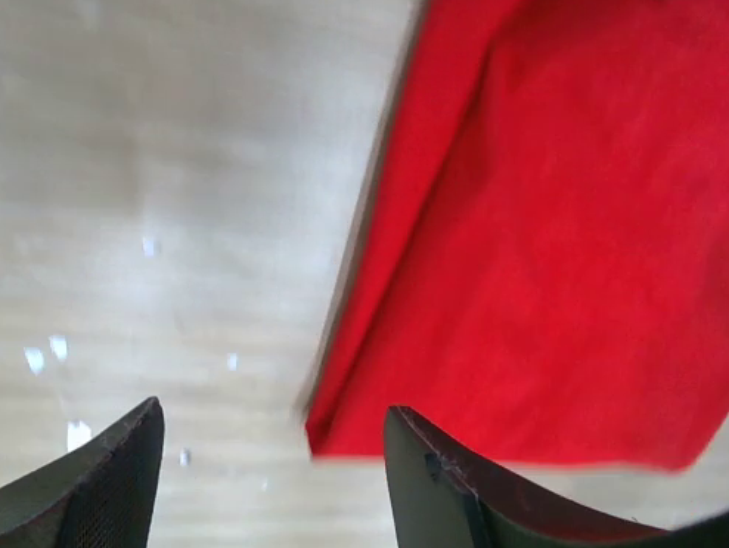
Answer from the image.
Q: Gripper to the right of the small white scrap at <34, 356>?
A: Yes
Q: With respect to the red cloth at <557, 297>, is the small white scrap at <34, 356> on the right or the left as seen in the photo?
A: Left
